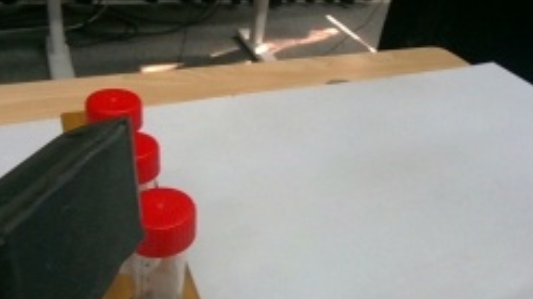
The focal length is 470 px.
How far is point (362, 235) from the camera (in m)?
0.333
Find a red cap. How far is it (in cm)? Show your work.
Position in the image: (170, 211)
Endpoints: (165, 189), (165, 256)
Span in pixels = 256 - 189 = 67 px
Actual span ≈ 2.0 cm
Depth = focal length * actual span / span in pixels = 470 * 2.0 / 67 = 14.0 cm
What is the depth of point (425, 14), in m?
1.584
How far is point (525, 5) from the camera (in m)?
1.285
